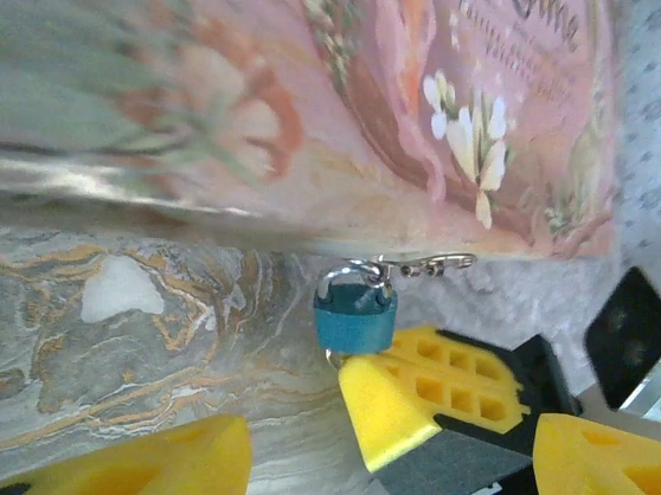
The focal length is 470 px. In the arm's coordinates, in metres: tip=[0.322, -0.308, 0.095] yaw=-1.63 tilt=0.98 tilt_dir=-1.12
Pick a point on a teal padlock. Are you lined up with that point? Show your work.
Teal padlock: pixel (357, 312)
Where the gripper would land if lowered vertically: (186, 376)
Offset right in the image ≈ 0.029 m
Offset up in the image ≈ 0.021 m
Image right, in the arm's axes = (cos(yaw), sin(yaw)) = (cos(-1.63), sin(-1.63)) = (-0.059, -0.998)
Image up, in the arm's axes = (-sin(yaw), cos(yaw)) = (0.998, -0.059)
Move = offset right * image right + offset up * image up = 0.029 * (-0.059, -0.998) + 0.021 * (0.998, -0.059) = (0.019, -0.030) m
New position = tip + move = (0.322, -0.308) + (0.019, -0.030) = (0.341, -0.338) m
Length of the move = sqrt(0.019^2 + (-0.030)^2) = 0.036 m
Lined up (within 0.02 m)? 0.036 >= 0.02, so no
